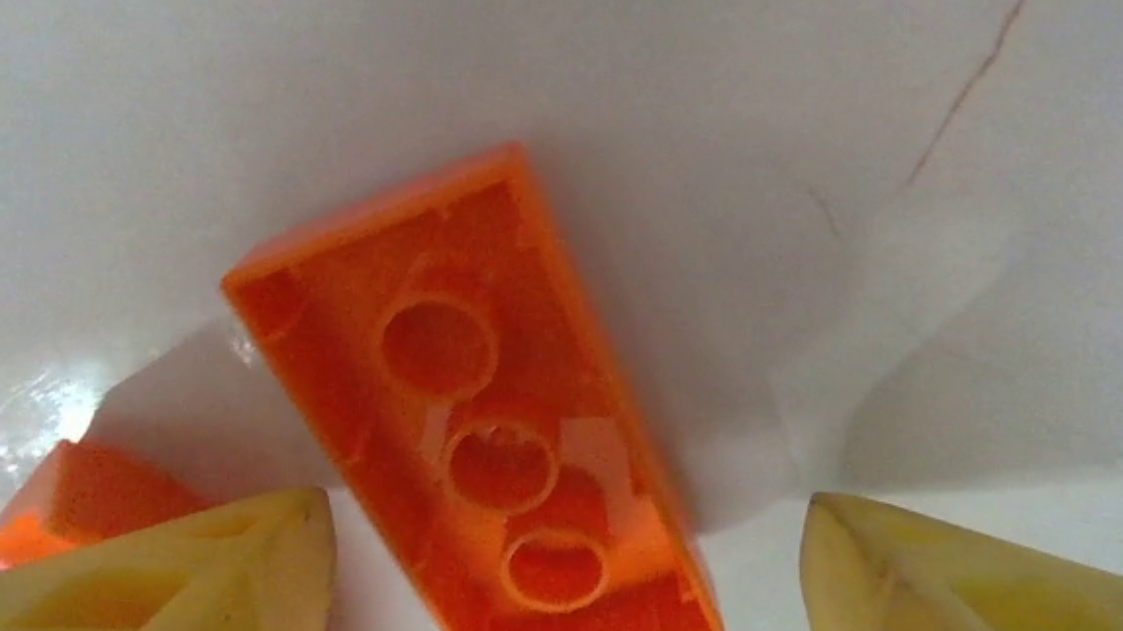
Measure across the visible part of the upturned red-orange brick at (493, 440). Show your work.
Physical size ≈ 3.2 cm
Edge pixels: (360, 499), (624, 383)
Size in the image = sqrt((624 - 360)^2 + (499 - 383)^2) = 288 px
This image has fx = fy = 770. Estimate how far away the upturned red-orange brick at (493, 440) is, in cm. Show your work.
Distance from the camera = focal length * physical size / size in the image = 770 * 3.2 / 288 = 8.6 cm
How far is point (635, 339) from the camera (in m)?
0.092
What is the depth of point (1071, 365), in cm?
9.3
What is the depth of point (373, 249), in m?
0.080
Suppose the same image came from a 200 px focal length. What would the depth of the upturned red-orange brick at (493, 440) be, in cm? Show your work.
Distance from the camera = focal length * physical size / size in the image = 200 * 3.2 / 288 = 2.2 cm
